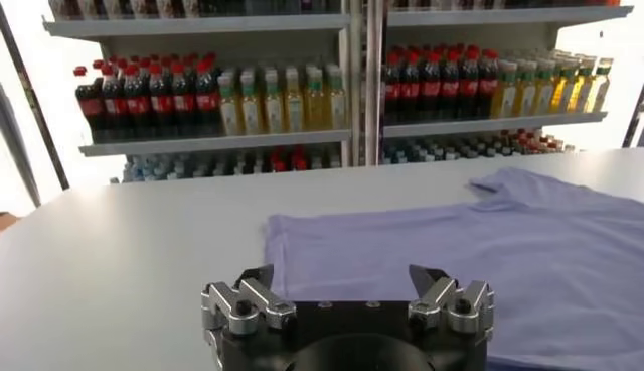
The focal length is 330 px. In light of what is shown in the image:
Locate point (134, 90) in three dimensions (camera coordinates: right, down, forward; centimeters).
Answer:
(-58.2, -31.1, 102.1)

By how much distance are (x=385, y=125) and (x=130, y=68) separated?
84.0 centimetres

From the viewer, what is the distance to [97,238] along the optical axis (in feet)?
1.46

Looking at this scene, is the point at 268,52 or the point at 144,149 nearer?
the point at 144,149

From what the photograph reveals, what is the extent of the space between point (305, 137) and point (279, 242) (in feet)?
2.43

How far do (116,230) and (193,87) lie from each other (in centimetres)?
71.5

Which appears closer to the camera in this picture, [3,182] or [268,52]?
[268,52]

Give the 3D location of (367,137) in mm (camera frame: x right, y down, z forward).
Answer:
(144, -168, 1051)

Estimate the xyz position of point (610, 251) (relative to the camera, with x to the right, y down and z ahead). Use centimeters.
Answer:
(33.4, 7.0, 38.1)

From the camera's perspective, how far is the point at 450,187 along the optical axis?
55.4 cm

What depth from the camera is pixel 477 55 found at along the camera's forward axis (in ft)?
3.72

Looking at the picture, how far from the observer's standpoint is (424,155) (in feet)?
4.13

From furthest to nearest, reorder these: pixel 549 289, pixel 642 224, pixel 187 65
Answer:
pixel 187 65, pixel 642 224, pixel 549 289

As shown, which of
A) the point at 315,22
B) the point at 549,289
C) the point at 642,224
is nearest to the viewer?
the point at 549,289

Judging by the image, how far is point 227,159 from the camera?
4.406 feet

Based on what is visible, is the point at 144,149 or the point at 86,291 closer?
the point at 86,291

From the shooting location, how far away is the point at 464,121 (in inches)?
46.26

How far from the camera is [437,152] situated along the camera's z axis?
129.0 cm

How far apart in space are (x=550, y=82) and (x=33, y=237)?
1.49m

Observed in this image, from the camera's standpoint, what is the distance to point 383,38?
37.28 inches

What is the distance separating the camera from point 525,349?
274mm

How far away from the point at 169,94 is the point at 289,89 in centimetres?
37.8

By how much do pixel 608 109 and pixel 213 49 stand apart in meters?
1.54
